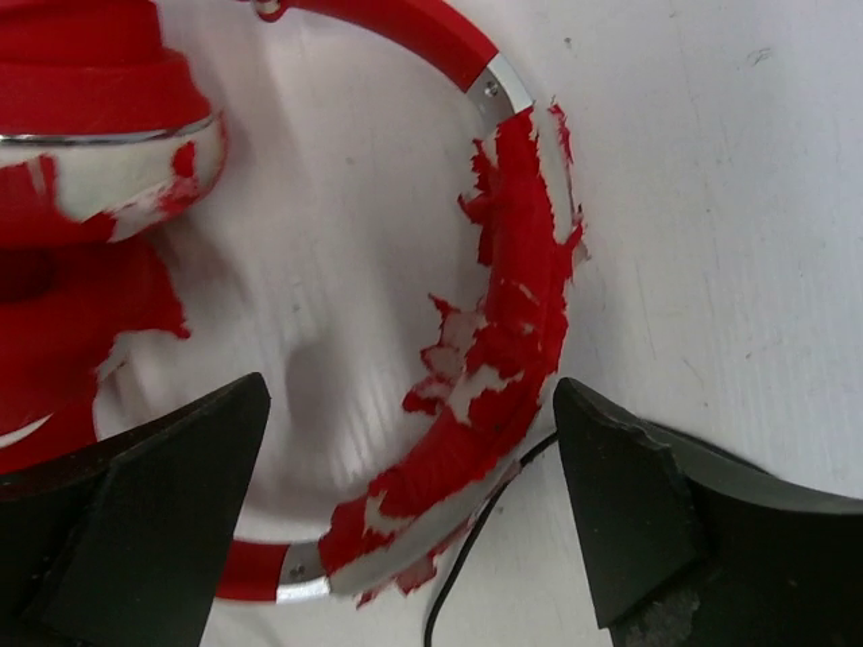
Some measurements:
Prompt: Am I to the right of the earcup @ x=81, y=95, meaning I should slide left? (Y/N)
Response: Y

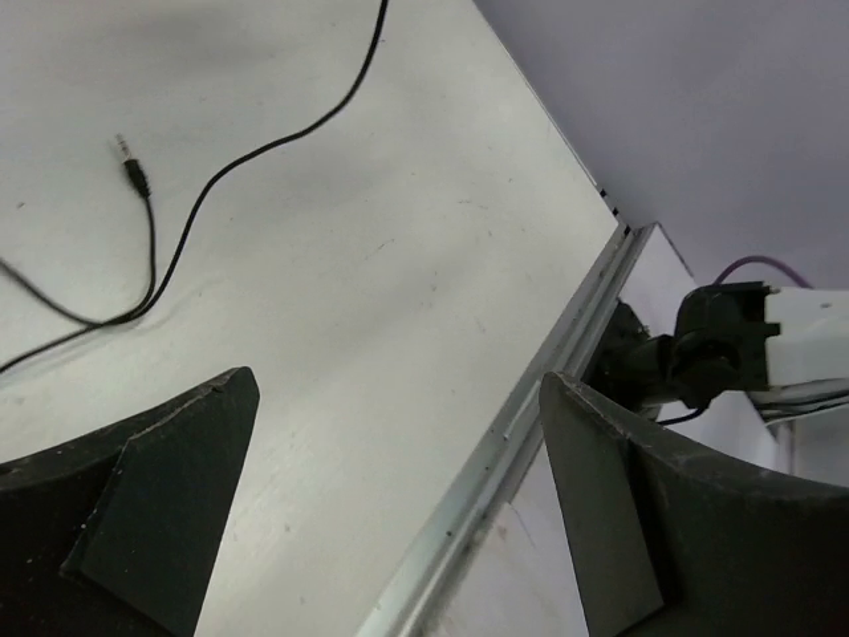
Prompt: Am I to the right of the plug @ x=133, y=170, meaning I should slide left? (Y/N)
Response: Y

